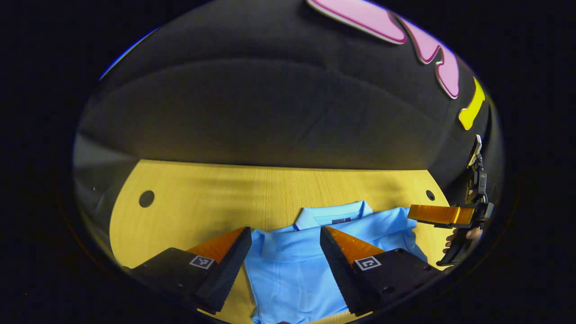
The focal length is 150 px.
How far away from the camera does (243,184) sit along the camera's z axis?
0.298 metres

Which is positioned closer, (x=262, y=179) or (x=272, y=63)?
(x=272, y=63)

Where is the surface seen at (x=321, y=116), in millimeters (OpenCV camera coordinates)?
(48, -75, 181)

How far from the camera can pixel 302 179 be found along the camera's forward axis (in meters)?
0.328

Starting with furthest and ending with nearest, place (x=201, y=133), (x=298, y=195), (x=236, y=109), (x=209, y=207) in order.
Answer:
(x=298, y=195) → (x=209, y=207) → (x=201, y=133) → (x=236, y=109)

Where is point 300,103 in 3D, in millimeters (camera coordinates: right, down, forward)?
(17, -85, 160)

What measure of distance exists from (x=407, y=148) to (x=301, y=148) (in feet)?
0.874

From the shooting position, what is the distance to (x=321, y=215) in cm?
25.4

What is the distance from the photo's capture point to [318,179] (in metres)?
0.334

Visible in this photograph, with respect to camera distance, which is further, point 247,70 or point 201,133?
point 201,133

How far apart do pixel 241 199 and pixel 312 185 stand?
15.9cm

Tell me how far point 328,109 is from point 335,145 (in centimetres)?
9.5

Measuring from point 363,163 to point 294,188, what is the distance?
189 millimetres

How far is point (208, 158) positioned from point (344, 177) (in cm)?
33.0

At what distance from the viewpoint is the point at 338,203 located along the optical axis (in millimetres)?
288

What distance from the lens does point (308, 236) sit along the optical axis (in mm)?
217

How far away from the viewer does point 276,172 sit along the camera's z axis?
13.22 inches

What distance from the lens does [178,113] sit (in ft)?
0.482

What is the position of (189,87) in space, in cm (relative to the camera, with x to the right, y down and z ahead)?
(-11.3, -10.3, 11.4)

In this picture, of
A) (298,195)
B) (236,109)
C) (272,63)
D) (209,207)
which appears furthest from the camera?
(298,195)

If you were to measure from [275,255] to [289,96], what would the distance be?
0.840 feet

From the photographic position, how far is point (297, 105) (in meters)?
0.163

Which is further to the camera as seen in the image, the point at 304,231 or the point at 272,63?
the point at 304,231
